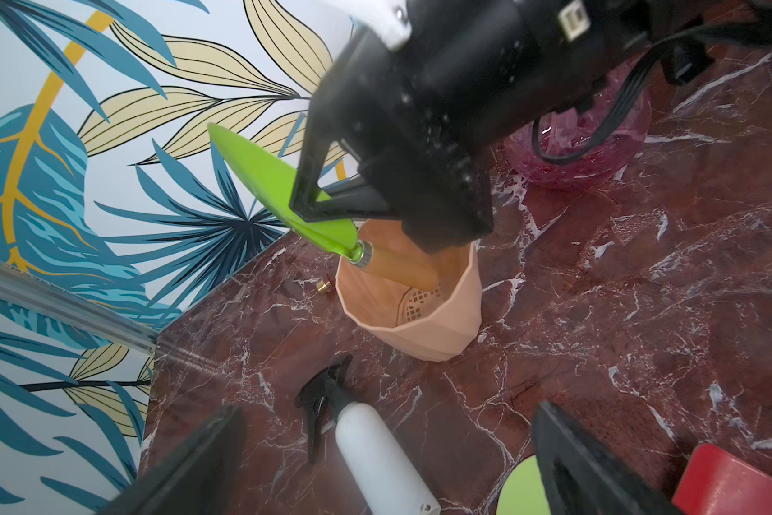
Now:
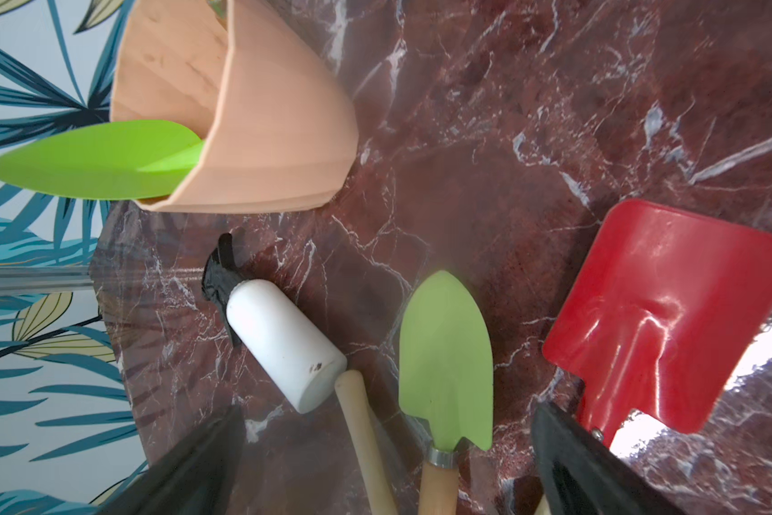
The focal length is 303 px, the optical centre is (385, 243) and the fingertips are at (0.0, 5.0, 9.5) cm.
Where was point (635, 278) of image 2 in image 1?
[722, 510]
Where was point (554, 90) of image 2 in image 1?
[639, 346]
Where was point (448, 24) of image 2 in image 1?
[558, 277]
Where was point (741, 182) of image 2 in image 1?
out of view
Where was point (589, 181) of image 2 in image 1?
[671, 419]
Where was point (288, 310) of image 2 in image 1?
[395, 443]
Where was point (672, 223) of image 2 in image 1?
[746, 474]
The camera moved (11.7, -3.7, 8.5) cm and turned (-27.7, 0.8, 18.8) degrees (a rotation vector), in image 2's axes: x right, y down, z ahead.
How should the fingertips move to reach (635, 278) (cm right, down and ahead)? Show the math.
Match in image 1: (722, 510)
Lens distortion: small, but non-square pixels can throw off triangulation
Estimated depth ≈ 14.9 cm
Right of the camera = (x - centre x) × depth / focal length = (635 - 385) × 14.9 / 303 = 12.3 cm
Down from the camera = (y - centre y) × depth / focal length = (278 - 243) × 14.9 / 303 = 1.7 cm
Offset = (right, down, depth) - fingertips = (12.3, 1.7, 14.9) - (0.0, 5.0, 9.5) = (12.3, -3.3, 5.4) cm
Between the fingers? no
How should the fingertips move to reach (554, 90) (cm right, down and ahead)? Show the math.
Match in image 1: (639, 346)
Lens distortion: small
Corrected for the turn = (639, 346) rotated by (27.7, -0.8, -18.8) degrees = (633, 110)
Parallax in x = 633 - 554 = 79 px
Pixels from centre = 633 - 385 = 248 px
Depth = (focal length × move right - pixels from centre × move ahead) / parallax = (303 × 11.7 - 248 × 8.5) / 79 = (3545.1 - 2108) / 79 = 1437.1 / 79 = 18.2 cm
Right of the camera ≈ 10.1 cm
Down from the camera ≈ -8.6 cm
Offset = (right, down, depth) - fingertips = (10.1, -8.6, 18.2) - (0.0, 5.0, 9.5) = (10.1, -13.6, 8.7) cm
Between the fingers? no
